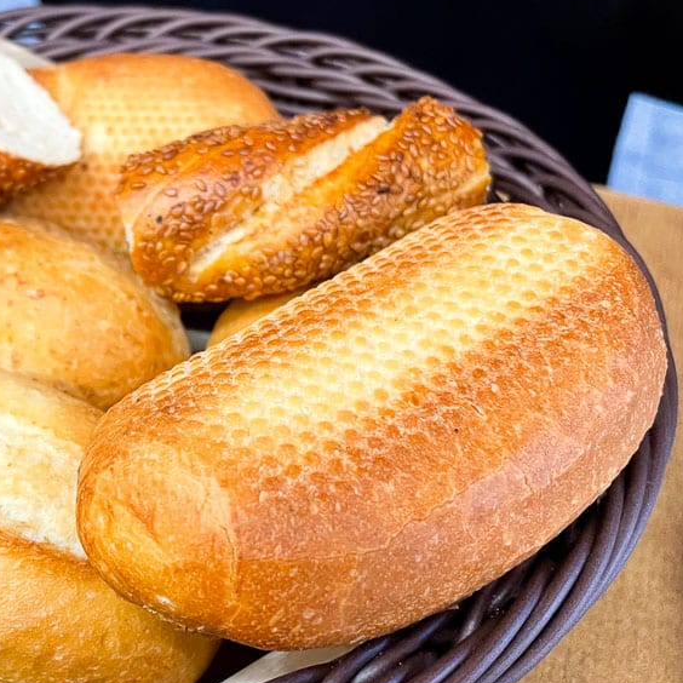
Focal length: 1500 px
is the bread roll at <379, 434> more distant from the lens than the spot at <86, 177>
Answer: No
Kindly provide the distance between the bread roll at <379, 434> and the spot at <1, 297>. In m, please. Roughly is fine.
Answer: Roughly 0.12 m in a straight line.
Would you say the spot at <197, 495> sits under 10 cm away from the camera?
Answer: No
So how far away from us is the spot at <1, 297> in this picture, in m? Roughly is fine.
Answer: It's 0.38 m away.
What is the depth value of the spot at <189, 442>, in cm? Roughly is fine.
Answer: About 30 cm.
